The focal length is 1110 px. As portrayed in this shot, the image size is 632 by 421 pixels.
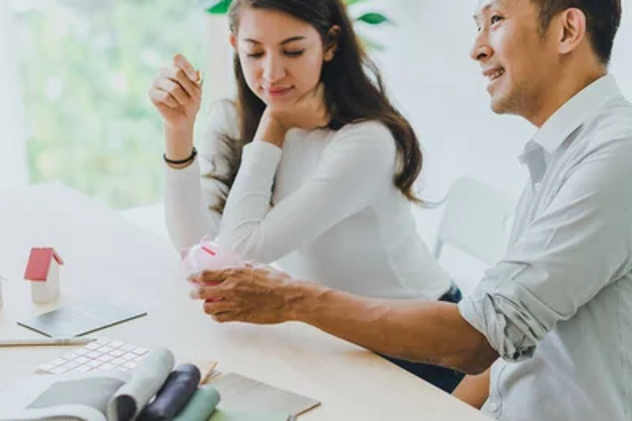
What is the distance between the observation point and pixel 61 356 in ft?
5.14

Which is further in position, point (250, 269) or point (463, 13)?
point (463, 13)

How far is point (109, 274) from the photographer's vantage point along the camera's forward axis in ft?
6.24

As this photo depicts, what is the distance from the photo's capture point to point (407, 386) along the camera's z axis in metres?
1.48

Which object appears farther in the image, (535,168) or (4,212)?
(4,212)

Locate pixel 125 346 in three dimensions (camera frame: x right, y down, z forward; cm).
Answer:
(-27, 19, 157)

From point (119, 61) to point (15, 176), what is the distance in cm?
55

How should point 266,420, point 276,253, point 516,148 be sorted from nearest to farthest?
point 266,420
point 276,253
point 516,148

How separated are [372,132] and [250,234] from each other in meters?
0.29

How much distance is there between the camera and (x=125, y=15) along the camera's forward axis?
12.9 ft

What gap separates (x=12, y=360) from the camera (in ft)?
5.12

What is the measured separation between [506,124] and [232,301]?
1.69 m

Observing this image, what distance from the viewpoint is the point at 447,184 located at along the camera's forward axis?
3.48 metres

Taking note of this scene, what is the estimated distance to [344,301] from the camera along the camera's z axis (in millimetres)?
1639

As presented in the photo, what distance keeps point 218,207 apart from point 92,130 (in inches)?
72.2

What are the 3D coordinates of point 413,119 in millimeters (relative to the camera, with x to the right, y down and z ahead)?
(314, -294, 3568)

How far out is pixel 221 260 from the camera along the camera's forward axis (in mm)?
1751

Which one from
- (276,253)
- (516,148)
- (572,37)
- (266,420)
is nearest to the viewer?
(266,420)

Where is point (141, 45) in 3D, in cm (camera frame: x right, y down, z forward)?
(-63, -59, 397)

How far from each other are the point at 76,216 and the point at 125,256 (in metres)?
0.27

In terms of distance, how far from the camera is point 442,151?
3.46 metres

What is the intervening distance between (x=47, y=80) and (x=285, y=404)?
8.64 feet

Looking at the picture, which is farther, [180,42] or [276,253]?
[180,42]
